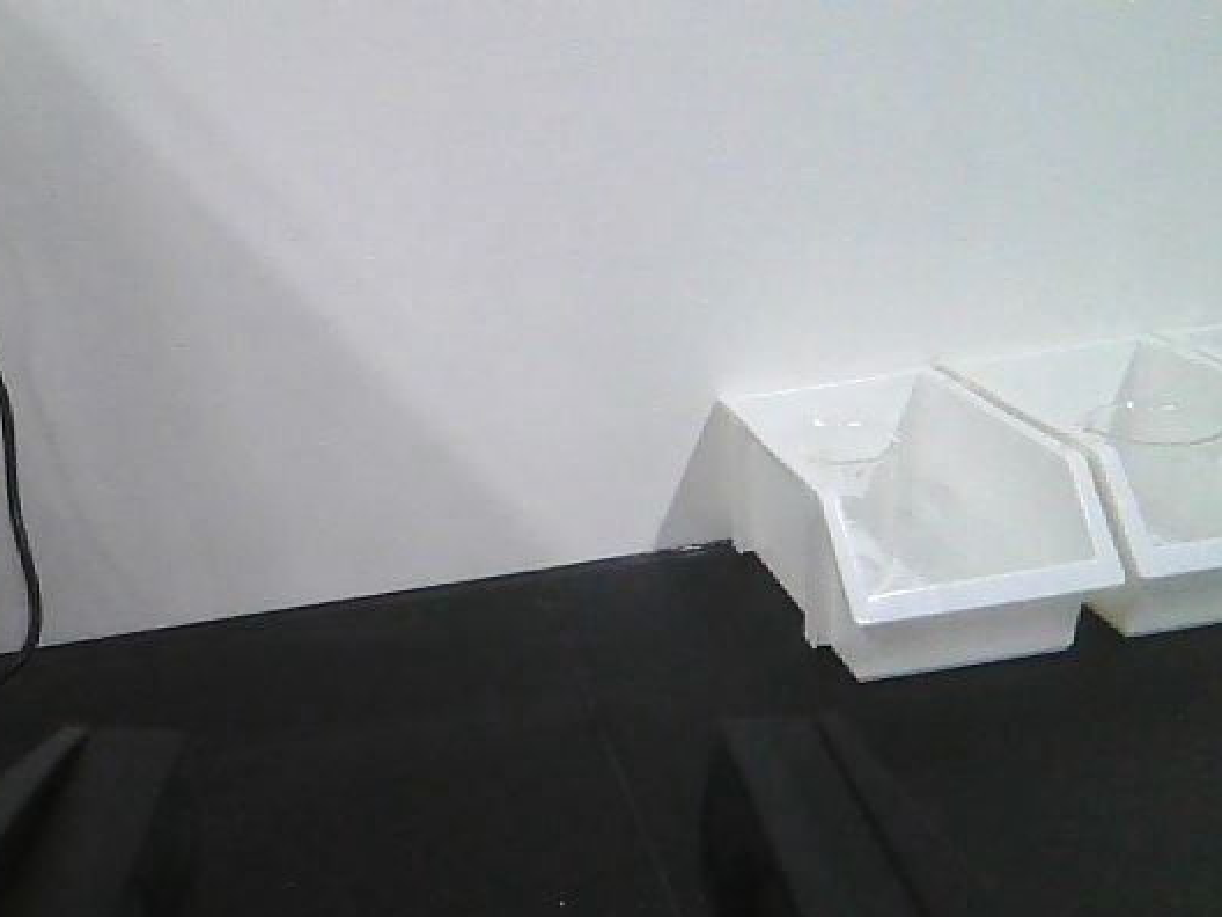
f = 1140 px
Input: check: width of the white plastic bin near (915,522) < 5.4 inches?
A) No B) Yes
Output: A
